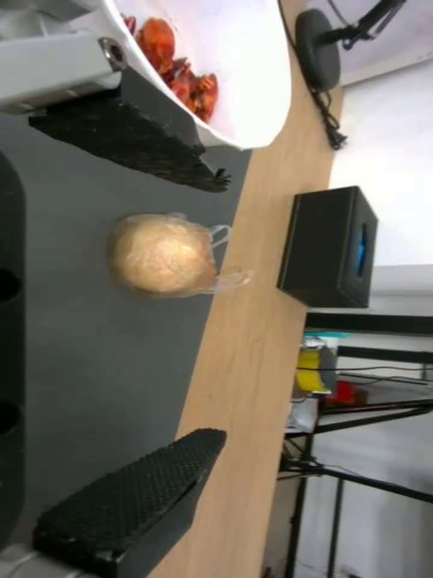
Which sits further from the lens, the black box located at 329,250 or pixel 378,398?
Pixel 378,398.
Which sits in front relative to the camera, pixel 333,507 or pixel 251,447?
Pixel 251,447.
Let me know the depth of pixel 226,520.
0.41 m.
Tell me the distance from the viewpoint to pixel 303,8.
0.62 m.
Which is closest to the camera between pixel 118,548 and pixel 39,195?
Pixel 118,548.
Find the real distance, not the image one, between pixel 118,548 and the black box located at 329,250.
0.48 m.
